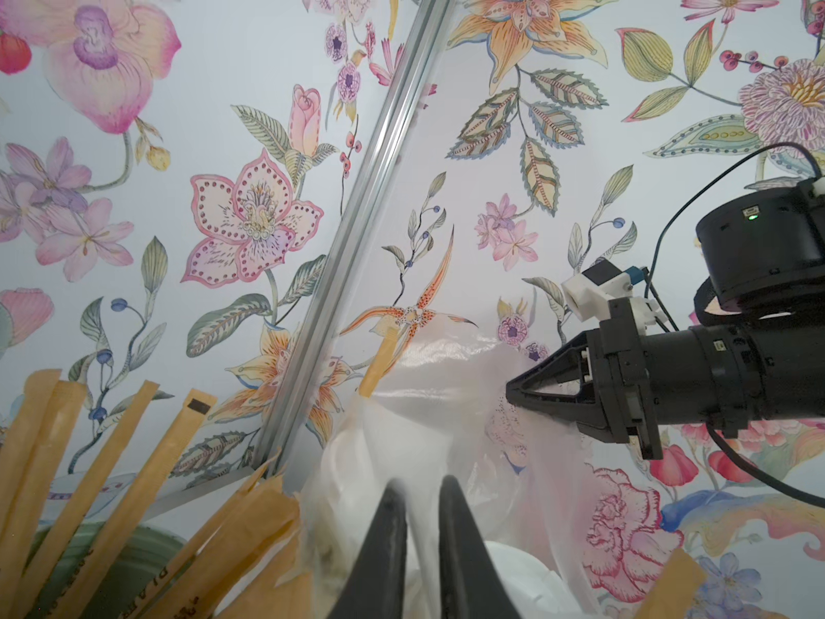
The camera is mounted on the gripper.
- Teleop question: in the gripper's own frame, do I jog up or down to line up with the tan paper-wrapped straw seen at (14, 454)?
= down
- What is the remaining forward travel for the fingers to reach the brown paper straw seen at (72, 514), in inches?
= 1.2
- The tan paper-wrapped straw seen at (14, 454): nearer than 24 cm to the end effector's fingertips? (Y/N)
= Y
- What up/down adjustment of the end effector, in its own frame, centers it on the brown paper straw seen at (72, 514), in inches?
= down by 2.1
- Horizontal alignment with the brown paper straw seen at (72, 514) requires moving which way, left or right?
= left
